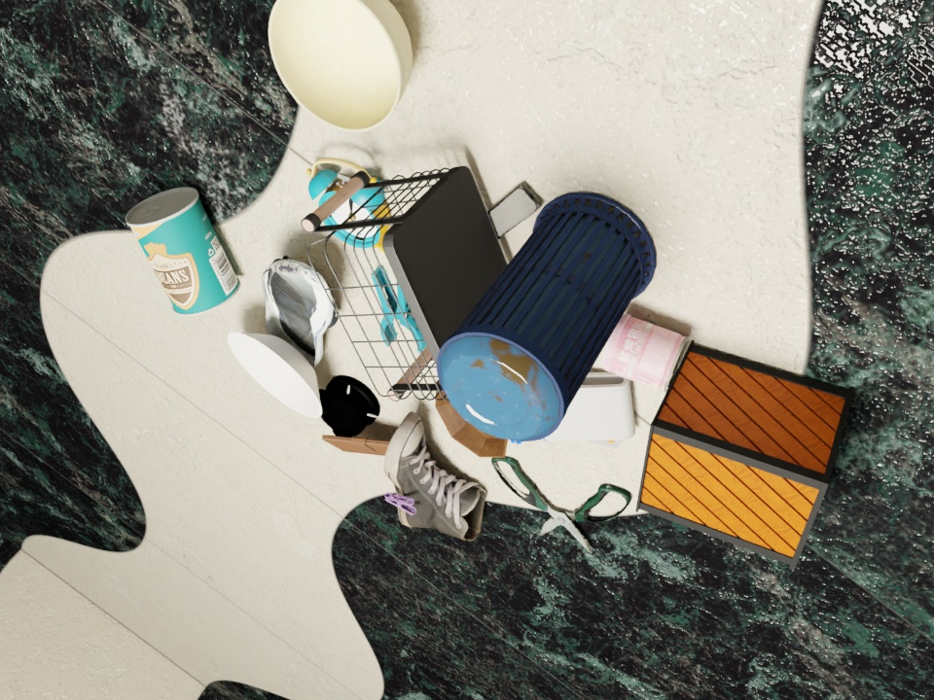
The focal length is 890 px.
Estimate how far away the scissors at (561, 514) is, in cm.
124.2
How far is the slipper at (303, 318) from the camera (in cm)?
120.2
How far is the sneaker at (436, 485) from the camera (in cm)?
128.9
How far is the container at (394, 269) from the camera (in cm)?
97.3
